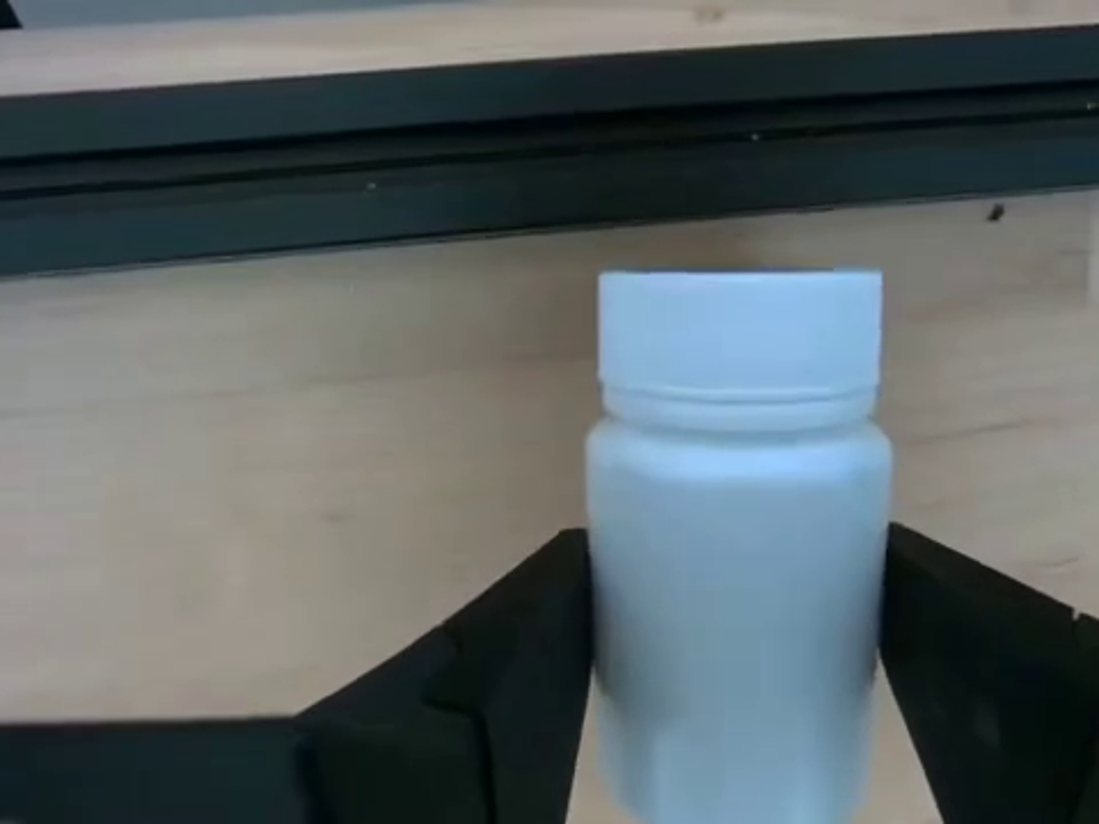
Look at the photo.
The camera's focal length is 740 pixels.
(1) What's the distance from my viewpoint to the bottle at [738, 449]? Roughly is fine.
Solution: Somewhere near 8 cm.
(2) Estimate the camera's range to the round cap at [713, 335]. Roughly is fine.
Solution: Depth: 8 cm.
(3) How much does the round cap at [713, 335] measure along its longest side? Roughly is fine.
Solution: That's around 3 cm.
